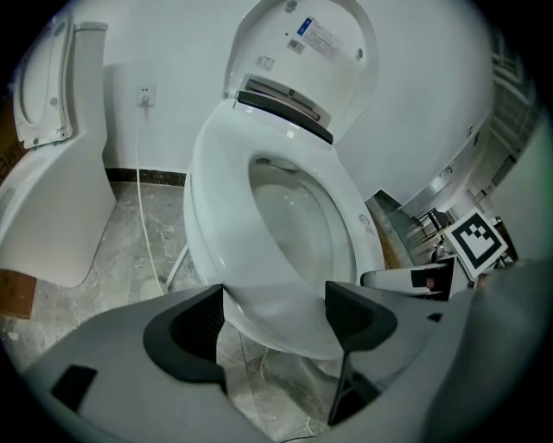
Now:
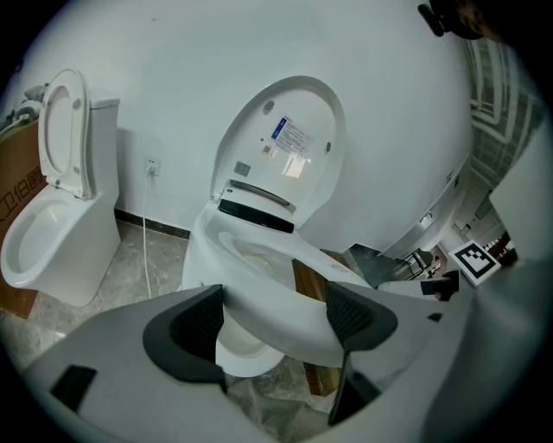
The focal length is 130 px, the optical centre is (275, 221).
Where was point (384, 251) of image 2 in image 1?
[404, 205]
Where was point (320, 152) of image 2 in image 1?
[351, 57]
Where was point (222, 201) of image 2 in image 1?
[240, 93]
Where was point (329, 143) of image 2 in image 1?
[361, 50]
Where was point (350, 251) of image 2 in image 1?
[374, 198]
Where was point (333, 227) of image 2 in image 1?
[360, 164]
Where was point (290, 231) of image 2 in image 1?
[329, 143]
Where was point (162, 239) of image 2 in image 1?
[165, 190]
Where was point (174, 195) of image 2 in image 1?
[172, 126]
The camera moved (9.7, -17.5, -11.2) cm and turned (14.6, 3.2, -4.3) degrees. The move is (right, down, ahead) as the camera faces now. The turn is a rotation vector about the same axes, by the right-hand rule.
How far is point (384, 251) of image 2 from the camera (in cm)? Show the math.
Match in image 1: (404, 205)
Lens distortion: too large to triangulate
Depth by eye: about 156.5 cm
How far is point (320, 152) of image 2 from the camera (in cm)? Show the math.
Match in image 1: (351, 57)
Lens distortion: too large to triangulate
Depth by eye: about 45.6 cm
